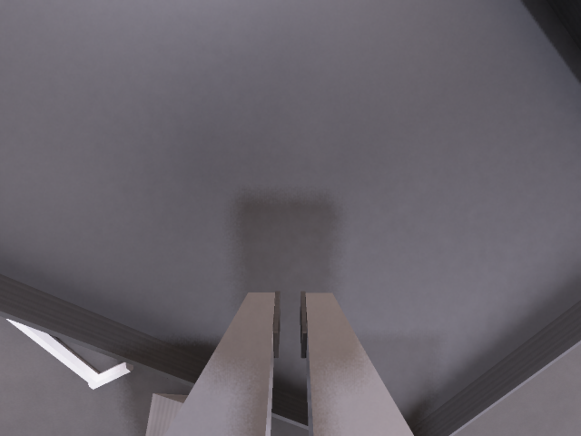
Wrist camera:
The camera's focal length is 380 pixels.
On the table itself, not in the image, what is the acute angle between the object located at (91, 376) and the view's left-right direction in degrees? 64
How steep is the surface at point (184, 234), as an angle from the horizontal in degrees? 0
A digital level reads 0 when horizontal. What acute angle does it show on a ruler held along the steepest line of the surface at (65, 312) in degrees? 90
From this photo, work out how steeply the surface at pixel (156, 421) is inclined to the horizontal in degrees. 17
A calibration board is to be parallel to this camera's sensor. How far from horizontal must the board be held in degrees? 30
